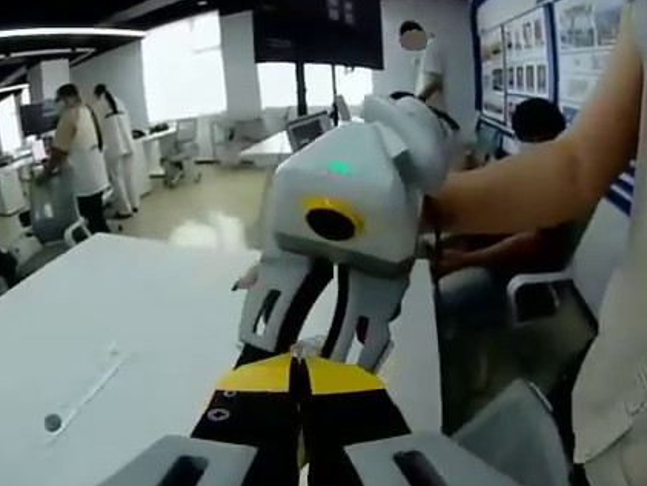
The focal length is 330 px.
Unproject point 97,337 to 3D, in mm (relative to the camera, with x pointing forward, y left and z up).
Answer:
(576, 492, -228)

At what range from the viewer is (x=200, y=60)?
4447mm

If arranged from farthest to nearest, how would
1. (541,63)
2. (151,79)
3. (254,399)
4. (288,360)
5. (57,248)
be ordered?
(151,79)
(541,63)
(57,248)
(288,360)
(254,399)

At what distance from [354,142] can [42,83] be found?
6.98 m

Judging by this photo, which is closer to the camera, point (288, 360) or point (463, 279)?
point (288, 360)

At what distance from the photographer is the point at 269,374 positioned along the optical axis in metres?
0.10

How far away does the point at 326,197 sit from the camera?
13.7 centimetres

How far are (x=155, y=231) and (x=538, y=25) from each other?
4.02 meters

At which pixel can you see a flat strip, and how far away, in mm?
(96, 389), 452 mm

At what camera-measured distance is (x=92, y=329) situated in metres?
0.60

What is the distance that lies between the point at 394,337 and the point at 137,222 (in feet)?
11.43

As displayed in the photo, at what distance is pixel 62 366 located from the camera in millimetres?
480

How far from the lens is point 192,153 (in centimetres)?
442.5

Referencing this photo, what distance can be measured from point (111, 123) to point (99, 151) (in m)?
1.34

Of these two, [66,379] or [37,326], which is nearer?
[66,379]

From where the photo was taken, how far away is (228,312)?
688 mm

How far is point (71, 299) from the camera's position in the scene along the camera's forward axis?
68.9cm

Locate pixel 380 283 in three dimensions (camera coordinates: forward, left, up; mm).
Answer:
(177, -31, -23)
